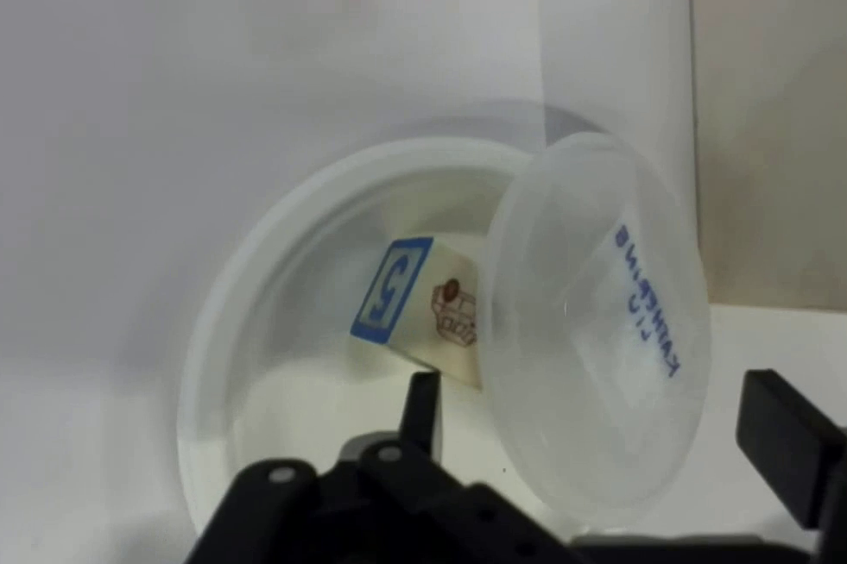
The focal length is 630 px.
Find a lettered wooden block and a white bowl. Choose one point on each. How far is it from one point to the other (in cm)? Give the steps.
Lettered wooden block: at (422, 300), depth ≈ 15.8 cm
White bowl: at (201, 387), depth ≈ 15.1 cm
Difference across the image ≈ 5.6 cm
Depth difference = 15.8 − 15.1 = 0.7 cm
Distance = √(difference across the image² + depth difference²) = √(5.6² + 0.7²) = 5.6 cm
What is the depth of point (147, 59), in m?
0.149
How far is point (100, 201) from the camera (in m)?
0.146
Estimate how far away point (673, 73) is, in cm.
22.8
